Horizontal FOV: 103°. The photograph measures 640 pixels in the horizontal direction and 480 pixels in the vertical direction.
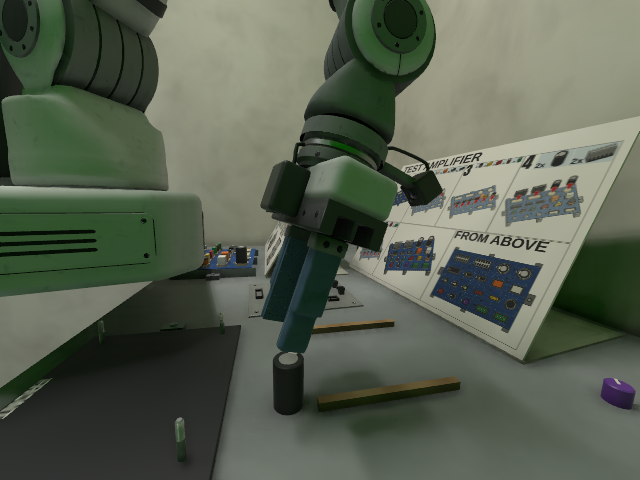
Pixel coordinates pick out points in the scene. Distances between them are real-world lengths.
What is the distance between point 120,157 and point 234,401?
0.904ft

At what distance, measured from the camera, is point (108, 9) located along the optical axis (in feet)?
0.88

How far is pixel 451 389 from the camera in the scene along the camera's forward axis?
8.91 inches

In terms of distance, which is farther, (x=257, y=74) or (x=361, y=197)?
(x=257, y=74)

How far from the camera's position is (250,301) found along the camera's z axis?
418 mm

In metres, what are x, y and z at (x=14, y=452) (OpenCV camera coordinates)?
(-0.192, 0.134, 0.160)

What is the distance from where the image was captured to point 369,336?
31.9cm

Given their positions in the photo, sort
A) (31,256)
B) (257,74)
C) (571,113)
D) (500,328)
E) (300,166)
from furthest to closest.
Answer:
(257,74)
(571,113)
(500,328)
(31,256)
(300,166)

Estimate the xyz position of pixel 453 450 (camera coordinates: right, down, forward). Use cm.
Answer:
(9.0, 14.2, 17.2)

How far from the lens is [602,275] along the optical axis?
0.36m

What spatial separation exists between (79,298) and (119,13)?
976 mm

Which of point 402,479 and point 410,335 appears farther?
point 410,335

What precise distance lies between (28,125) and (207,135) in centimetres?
71.2

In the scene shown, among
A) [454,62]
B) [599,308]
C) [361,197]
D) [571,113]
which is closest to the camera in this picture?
[361,197]

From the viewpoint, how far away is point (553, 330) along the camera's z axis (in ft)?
1.10

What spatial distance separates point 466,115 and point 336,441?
69.7 centimetres

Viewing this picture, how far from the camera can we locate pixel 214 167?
0.91 meters

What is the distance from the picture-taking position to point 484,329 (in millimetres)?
310

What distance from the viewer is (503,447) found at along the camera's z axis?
6.87 inches

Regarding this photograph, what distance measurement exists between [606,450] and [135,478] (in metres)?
0.30

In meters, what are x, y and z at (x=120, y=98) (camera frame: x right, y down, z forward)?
(-0.240, -0.170, 0.305)

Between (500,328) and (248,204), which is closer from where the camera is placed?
(500,328)

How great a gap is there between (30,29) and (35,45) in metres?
0.01
